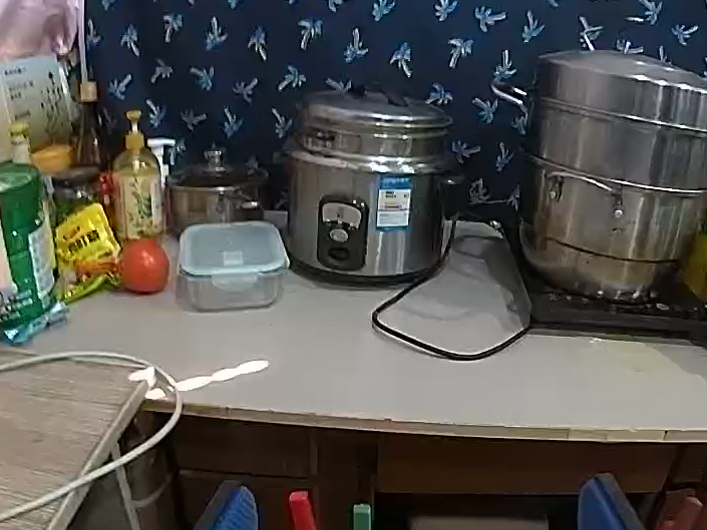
- To centre the steel steamer pot seen at <624, 173> in the next shot, should the wrist yaw right or left?
- Right.
- If the lidded box seen at <230, 263> slid sideways at a constant speed, which way, left or right, would get it out of the photo later?
- Right.
